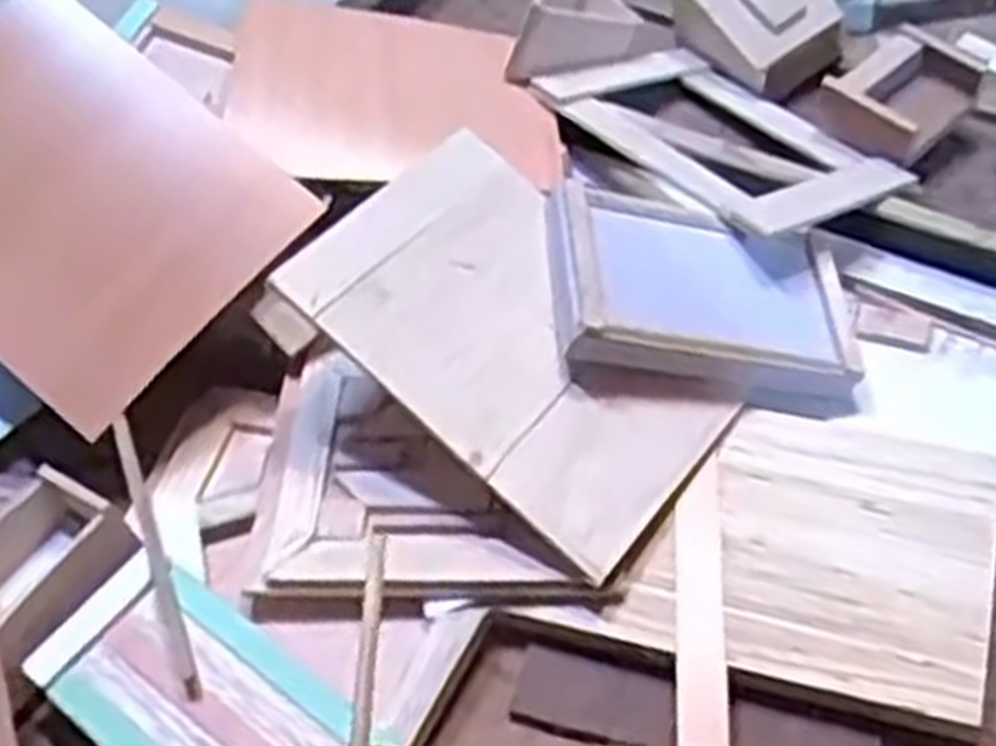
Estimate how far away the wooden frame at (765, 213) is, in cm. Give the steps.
Endpoints: (531, 83), (914, 179)
True size ≈ 24.2 cm
Apparent size = √((914 − 531)² + (179 − 83)²) = 395 px
Focal length ≈ 1290 px
Depth = focal length × true size / apparent size = 1290 × 24.2 / 395 = 79.0 cm
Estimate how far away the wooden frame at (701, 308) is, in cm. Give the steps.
Endpoints: (550, 272), (853, 332)
True size ≈ 16.6 cm
Apparent size = √((853 − 550)² + (332 − 272)²) = 309 px
Depth = focal length × true size / apparent size = 1290 × 16.6 / 309 = 69.3 cm
